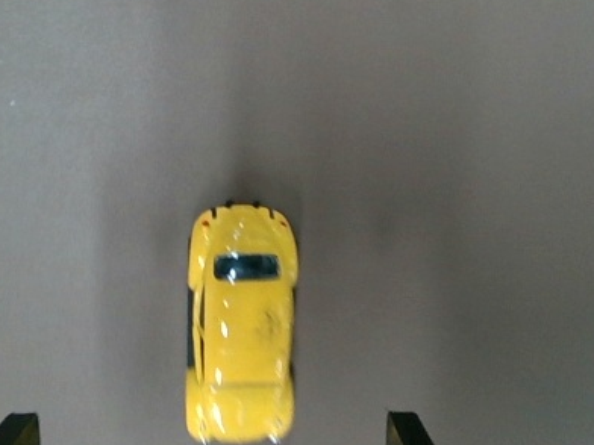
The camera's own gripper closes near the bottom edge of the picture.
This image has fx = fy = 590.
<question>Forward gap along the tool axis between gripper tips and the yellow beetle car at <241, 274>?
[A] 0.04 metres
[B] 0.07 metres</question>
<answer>[B] 0.07 metres</answer>
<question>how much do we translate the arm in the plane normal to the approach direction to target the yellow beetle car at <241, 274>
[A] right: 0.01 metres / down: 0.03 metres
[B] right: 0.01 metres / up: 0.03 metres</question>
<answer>[B] right: 0.01 metres / up: 0.03 metres</answer>
